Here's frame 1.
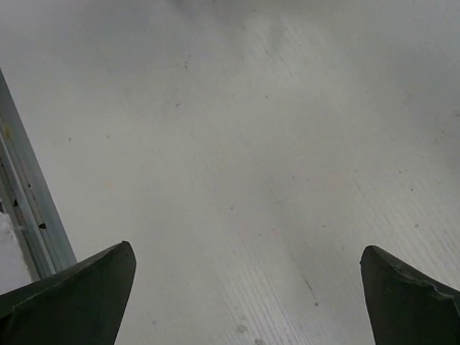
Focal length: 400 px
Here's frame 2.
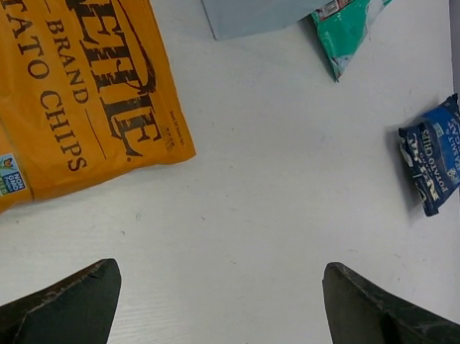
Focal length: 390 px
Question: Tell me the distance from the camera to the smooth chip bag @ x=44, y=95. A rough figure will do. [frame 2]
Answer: Around 25 centimetres.

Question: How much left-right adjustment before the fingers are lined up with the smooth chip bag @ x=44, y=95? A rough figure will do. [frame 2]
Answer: Left by 12 centimetres.

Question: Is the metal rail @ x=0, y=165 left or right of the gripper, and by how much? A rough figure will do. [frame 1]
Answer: Left by 23 centimetres.

